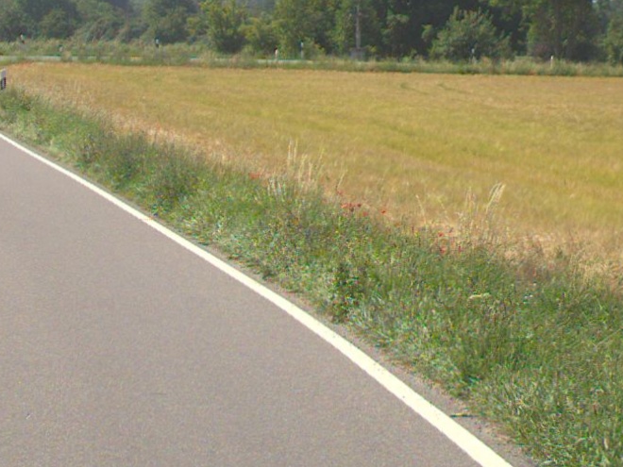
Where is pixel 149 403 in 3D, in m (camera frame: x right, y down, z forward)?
(-0.76, 0.79, 15.16)

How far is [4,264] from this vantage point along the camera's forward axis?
82.4ft

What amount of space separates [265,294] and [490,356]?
7.27 m

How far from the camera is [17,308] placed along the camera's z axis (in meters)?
20.9

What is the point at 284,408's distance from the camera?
1512 centimetres

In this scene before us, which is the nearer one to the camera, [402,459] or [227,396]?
[402,459]

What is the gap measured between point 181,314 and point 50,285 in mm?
2663

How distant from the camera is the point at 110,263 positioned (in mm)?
25536

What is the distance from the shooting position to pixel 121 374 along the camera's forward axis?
1670 centimetres

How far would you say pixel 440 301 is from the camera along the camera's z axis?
1922cm

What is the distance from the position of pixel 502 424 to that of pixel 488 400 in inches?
25.7

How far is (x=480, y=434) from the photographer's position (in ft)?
46.3

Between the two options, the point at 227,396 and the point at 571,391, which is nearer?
the point at 571,391

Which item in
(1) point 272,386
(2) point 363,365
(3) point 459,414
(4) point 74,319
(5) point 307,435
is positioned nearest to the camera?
(5) point 307,435

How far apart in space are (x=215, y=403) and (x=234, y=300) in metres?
6.86

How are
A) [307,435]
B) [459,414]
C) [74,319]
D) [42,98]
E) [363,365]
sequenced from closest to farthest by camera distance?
[307,435]
[459,414]
[363,365]
[74,319]
[42,98]

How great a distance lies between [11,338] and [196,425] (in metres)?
4.49

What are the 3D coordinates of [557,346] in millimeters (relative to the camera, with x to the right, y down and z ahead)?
(1195, 546, 15808)

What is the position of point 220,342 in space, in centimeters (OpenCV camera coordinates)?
(-53, 63, 1871)

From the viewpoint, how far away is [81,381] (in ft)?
53.0

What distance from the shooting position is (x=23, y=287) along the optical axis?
22864 mm

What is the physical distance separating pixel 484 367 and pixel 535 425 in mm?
1595

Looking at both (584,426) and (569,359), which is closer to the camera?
(584,426)
